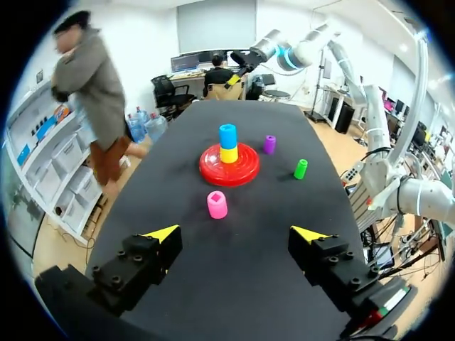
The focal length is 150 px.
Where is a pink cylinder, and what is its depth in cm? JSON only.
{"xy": [217, 204], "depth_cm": 28.9}
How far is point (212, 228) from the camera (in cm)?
30.2
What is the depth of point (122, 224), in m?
0.289
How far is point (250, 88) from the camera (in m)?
2.625
